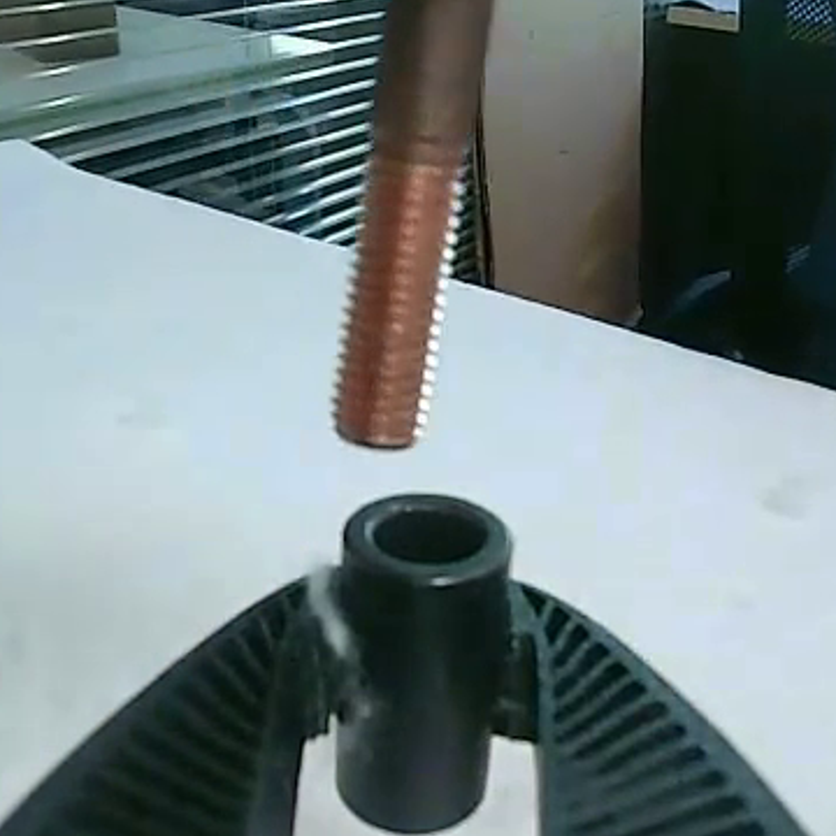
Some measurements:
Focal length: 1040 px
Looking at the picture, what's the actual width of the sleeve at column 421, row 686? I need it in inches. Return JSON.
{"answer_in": 0.9}
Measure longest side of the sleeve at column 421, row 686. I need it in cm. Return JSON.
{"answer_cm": 4.2}
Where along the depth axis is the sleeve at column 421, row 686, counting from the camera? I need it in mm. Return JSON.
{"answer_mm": 120}
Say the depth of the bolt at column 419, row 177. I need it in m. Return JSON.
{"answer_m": 0.090}
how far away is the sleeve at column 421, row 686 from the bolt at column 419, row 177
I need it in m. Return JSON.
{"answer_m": 0.059}
